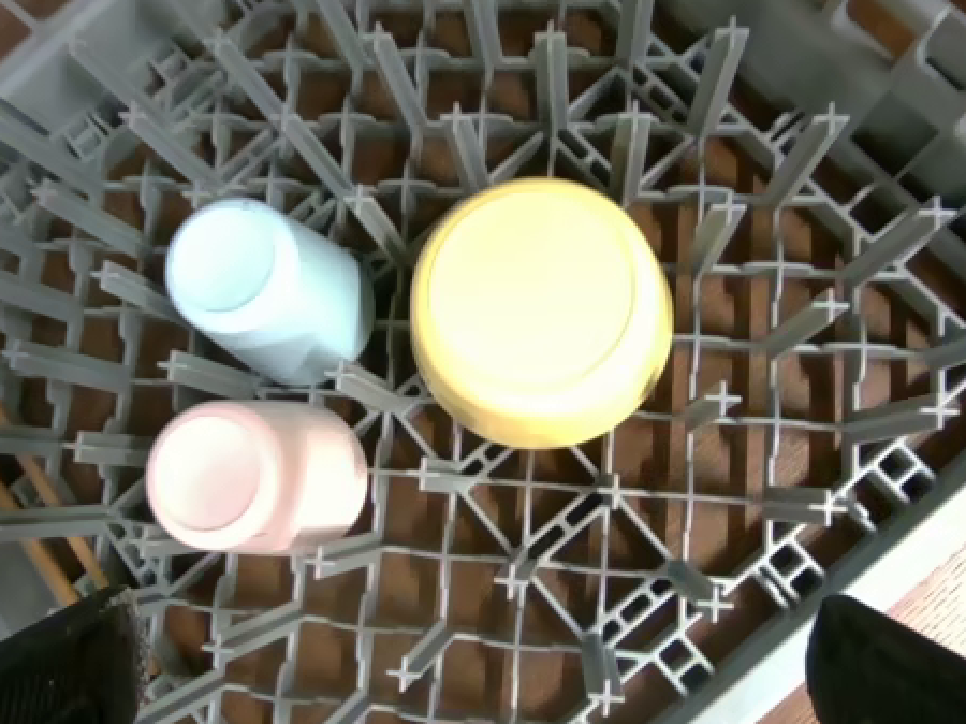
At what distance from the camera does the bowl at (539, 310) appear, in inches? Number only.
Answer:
10.8
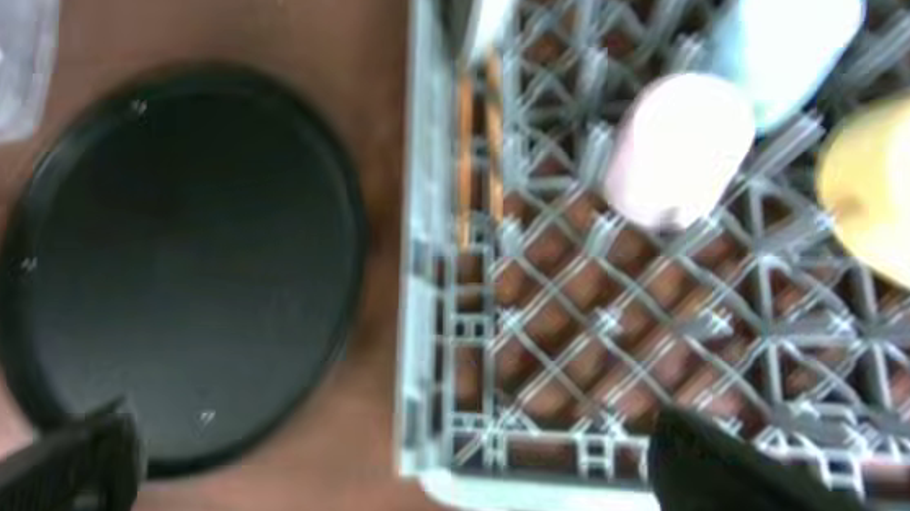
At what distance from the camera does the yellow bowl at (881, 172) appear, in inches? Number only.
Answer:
10.7
